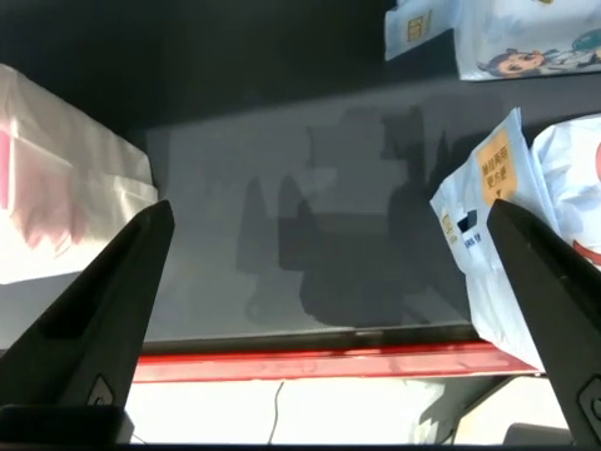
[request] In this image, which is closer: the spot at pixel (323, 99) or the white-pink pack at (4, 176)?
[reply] That's the white-pink pack at (4, 176).
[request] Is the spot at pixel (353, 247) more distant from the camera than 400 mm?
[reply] no
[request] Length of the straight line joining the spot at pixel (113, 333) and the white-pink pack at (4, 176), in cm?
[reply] That's roughly 10.4 cm.
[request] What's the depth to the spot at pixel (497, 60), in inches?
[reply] I'd estimate 7.6 in.
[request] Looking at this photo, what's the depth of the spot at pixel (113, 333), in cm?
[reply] 9.2 cm.
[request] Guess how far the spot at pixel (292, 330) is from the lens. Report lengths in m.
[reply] Estimated at 0.217 m.
